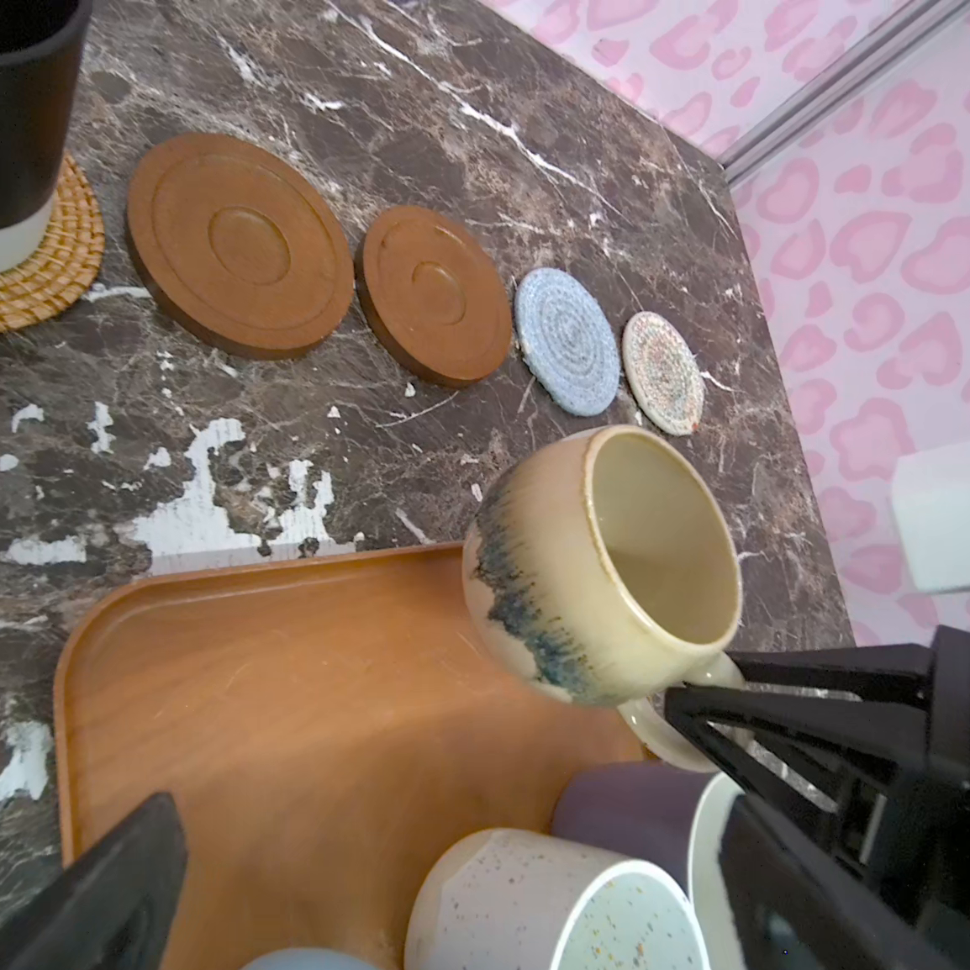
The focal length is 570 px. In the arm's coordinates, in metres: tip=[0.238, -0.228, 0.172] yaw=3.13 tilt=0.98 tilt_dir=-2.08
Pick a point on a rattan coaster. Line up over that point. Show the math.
Rattan coaster: at (46, 255)
Going straight down, the gripper lands at: (199, 775)
Gap right in the image ≈ -0.085 m
Gap up in the image ≈ 0.184 m
Image right, in the arm's axes = (cos(yaw), sin(yaw)) = (cos(3.13), sin(3.13)) = (-1.000, 0.012)
Image up, in the arm's axes = (-sin(yaw), cos(yaw)) = (-0.012, -1.000)
Move = gap right × image right + gap up × image up = -0.085 × (-1.000, 0.012) + 0.184 × (-0.012, -1.000) = (0.083, -0.185) m
Target = tip + move = (0.238, -0.228) + (0.083, -0.185) = (0.321, -0.413) m
Length of the move = √(0.083² + (-0.185)²) = 0.203 m
Lined up before the move (within 0.02 m)? 0.203 ≥ 0.02, so no
